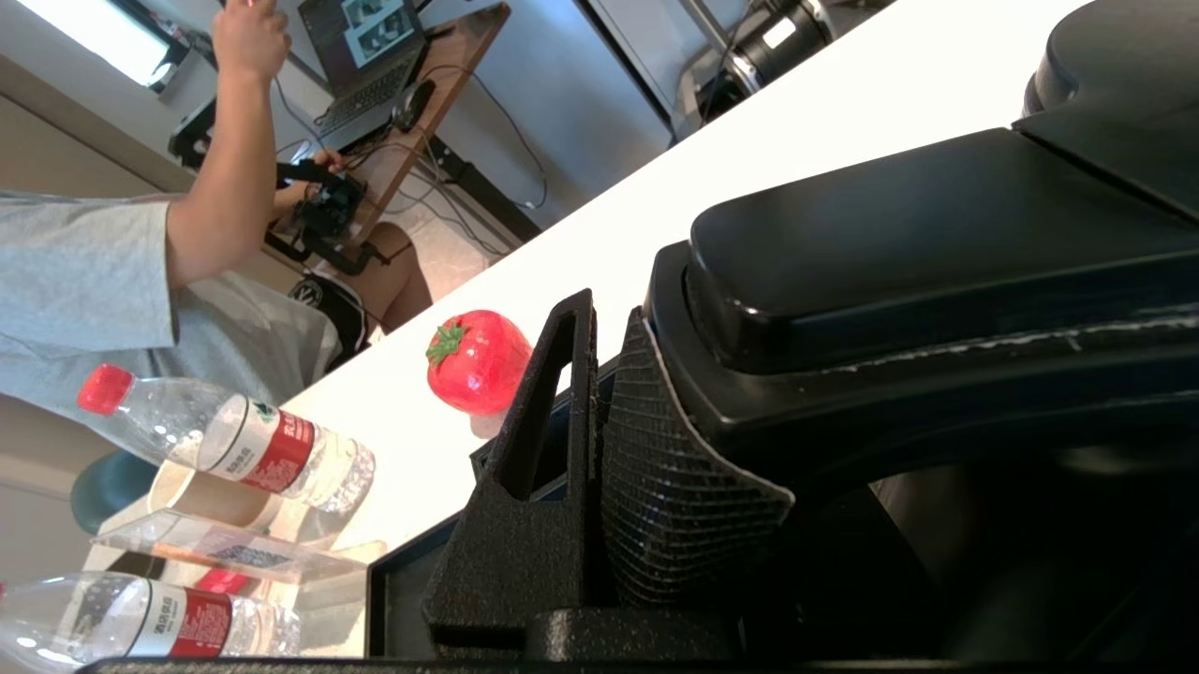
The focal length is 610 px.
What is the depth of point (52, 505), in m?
1.645
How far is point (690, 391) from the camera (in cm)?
6.2
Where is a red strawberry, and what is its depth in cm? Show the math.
Position in the image: (479, 359)
Opposite edges: (456, 407), (496, 313)
Apparent span = √((496 - 456)² + (407 - 313)²) = 102 px
Physical span ≈ 7.4 cm
Depth = focal length × physical span / apparent span = 610 × 7.4 / 102 = 44.3 cm
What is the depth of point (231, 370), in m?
0.928
